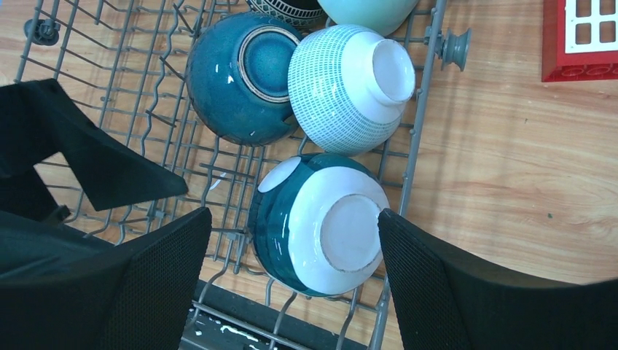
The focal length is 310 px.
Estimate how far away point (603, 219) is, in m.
0.24
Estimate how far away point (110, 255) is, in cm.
8.7
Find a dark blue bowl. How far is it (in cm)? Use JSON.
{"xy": [241, 51], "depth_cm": 23.5}
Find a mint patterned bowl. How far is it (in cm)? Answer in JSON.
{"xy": [350, 73], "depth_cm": 22.0}
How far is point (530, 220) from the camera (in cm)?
25.6
